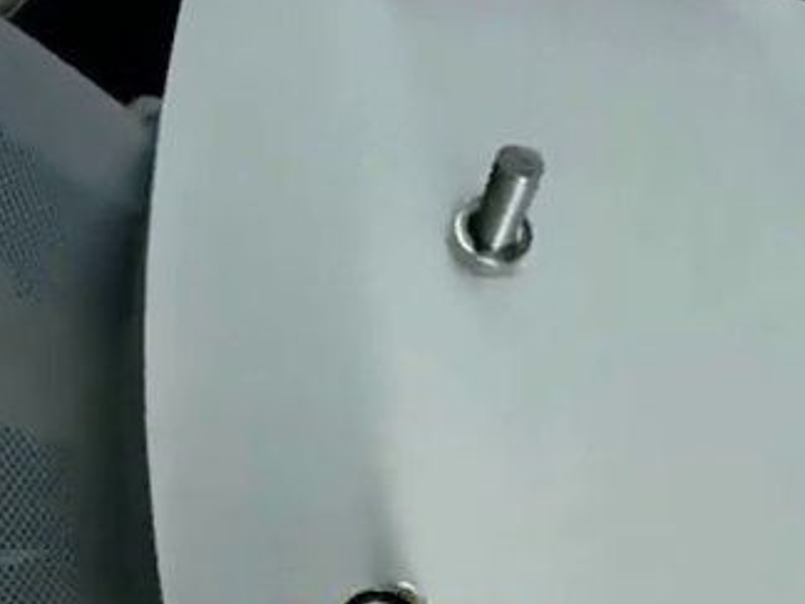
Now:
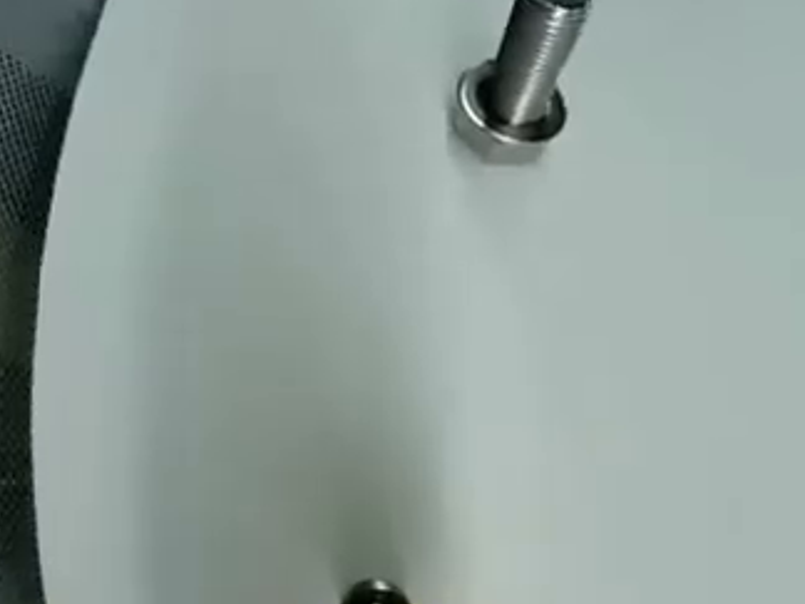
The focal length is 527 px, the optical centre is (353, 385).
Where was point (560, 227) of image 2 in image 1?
[532, 320]
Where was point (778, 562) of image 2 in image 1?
[729, 548]
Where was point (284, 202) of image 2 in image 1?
[334, 318]
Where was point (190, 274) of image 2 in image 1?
[269, 374]
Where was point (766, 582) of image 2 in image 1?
[721, 564]
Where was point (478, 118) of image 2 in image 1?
[468, 245]
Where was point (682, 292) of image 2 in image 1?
[627, 355]
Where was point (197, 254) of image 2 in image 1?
[273, 359]
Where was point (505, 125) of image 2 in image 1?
[488, 250]
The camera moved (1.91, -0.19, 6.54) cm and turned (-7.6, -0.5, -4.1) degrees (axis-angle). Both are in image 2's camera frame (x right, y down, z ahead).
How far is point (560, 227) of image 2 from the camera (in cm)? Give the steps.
In image 1: (532, 320)
Lens distortion: too large to triangulate
Estimated depth ≈ 16.0 cm
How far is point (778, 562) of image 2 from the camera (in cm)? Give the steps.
In image 1: (729, 548)
Lens distortion: too large to triangulate
Estimated depth ≈ 14.2 cm
